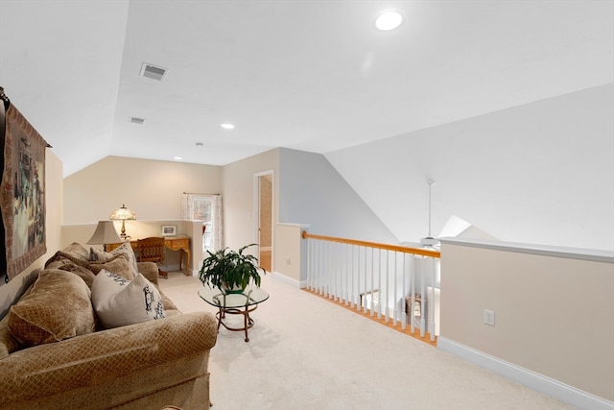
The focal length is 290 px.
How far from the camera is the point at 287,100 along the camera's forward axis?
9.79ft

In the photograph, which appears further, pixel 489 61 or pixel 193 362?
pixel 489 61

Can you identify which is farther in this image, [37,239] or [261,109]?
[261,109]

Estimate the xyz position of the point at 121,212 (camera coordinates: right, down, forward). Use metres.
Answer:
(-3.60, 0.15, 5.59)

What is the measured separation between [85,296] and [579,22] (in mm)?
3224

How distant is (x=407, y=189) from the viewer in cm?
519

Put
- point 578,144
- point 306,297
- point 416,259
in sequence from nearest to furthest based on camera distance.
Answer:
point 578,144
point 306,297
point 416,259

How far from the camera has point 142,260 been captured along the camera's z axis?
4754 millimetres

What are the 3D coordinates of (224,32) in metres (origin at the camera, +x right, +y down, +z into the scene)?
(-0.53, -1.10, 1.83)

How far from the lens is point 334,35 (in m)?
1.86

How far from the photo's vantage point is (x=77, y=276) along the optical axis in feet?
5.88

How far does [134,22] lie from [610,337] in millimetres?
3485

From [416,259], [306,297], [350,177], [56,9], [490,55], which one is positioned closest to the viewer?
[56,9]

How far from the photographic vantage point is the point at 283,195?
16.7ft

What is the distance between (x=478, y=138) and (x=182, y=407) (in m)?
3.95

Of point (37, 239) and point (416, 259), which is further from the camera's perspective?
point (416, 259)

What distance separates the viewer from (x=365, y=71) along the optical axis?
2.35 metres

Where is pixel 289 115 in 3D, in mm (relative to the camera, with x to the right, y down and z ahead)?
(-213, -1068, 3451)

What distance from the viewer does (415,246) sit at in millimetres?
6363

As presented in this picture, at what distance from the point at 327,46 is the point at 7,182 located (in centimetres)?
200

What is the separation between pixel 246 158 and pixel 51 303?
519 centimetres

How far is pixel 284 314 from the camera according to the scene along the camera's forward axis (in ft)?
11.4

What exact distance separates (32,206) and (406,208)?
5336 millimetres
